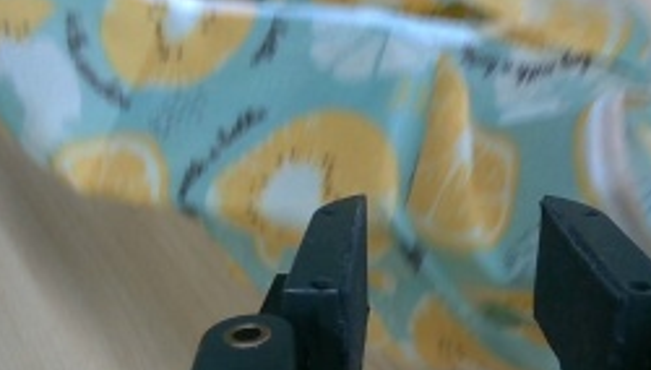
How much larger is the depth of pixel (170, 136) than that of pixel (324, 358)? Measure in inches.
3.5 inches.

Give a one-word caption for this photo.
Citrus

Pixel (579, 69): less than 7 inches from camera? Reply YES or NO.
YES.

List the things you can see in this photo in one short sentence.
A teal, fruit-patterned sheet of material, a light brown surface and two dark gripper fingers.

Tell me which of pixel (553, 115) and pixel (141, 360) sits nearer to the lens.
Pixel (553, 115).

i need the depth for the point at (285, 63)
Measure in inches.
6.1 inches.

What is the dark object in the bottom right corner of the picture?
It is one of the gripper's fingers.

